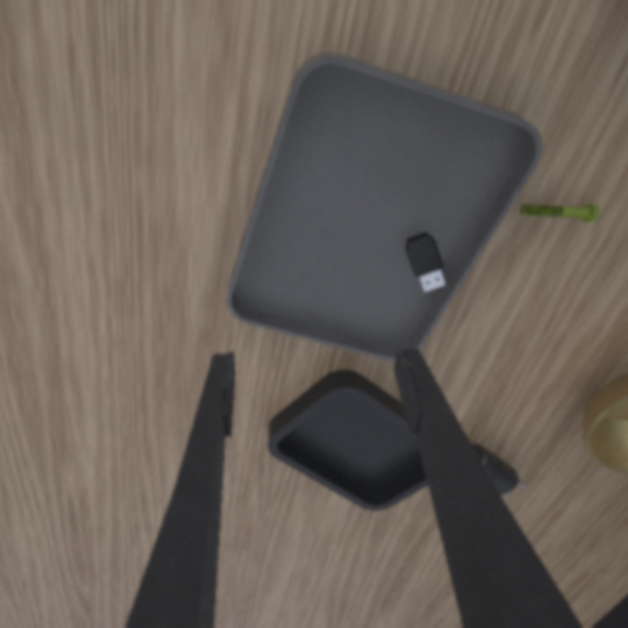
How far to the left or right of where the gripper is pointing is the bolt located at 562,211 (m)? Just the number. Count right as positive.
0.142

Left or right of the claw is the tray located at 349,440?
right

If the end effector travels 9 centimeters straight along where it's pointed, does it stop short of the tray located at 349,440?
Yep

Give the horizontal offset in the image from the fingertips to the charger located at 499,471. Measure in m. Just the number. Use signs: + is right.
0.159

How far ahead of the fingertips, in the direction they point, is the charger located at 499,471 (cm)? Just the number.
11.4

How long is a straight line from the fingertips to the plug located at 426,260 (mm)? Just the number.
163

